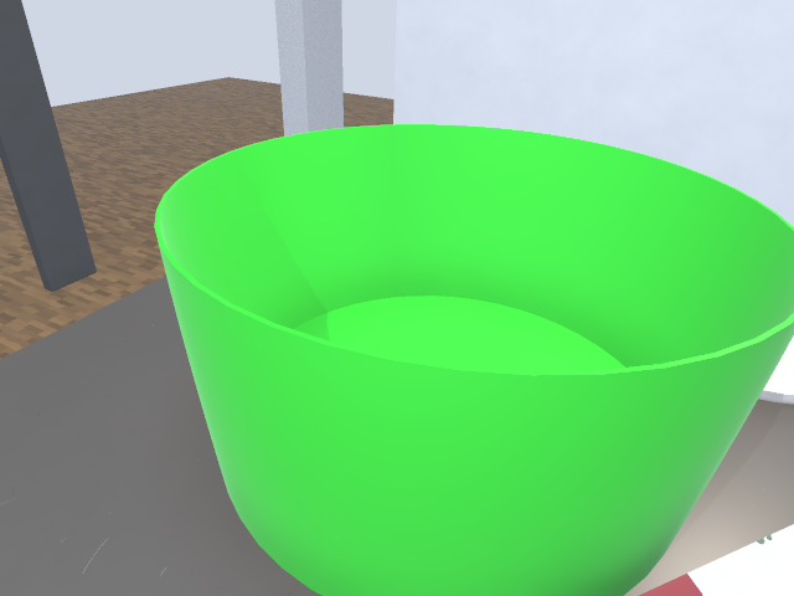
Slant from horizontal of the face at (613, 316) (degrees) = 86
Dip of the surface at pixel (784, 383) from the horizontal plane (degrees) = 0
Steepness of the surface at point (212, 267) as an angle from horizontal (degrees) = 87
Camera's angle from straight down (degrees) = 60
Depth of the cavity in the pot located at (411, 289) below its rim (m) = 0.116
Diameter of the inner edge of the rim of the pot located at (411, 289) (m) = 0.241
